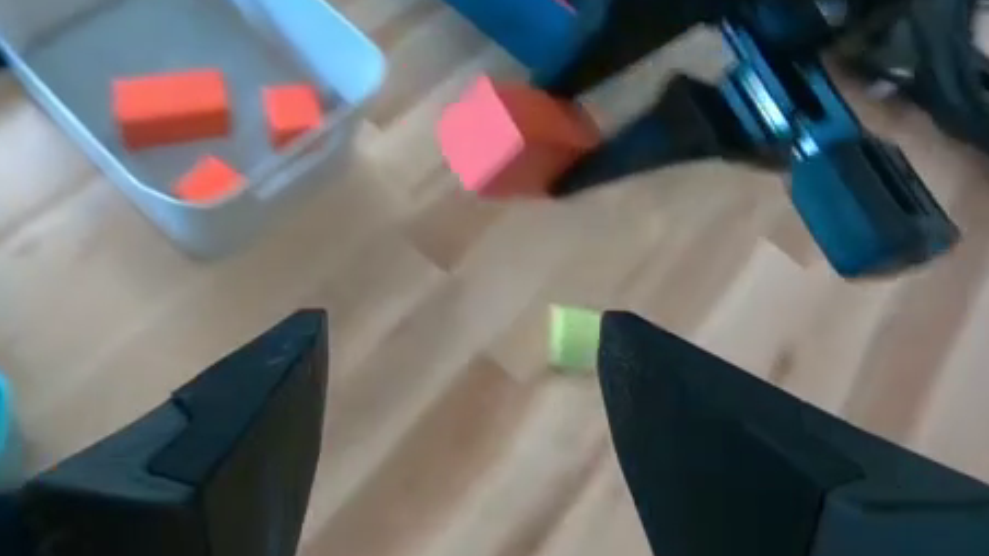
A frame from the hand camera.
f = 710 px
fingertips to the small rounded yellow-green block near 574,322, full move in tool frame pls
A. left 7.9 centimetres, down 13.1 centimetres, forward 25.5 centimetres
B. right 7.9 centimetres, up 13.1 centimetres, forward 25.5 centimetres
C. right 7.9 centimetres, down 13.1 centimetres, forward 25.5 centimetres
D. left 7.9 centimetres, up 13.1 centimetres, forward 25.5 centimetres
C.
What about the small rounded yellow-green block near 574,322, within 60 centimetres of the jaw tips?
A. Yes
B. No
A.
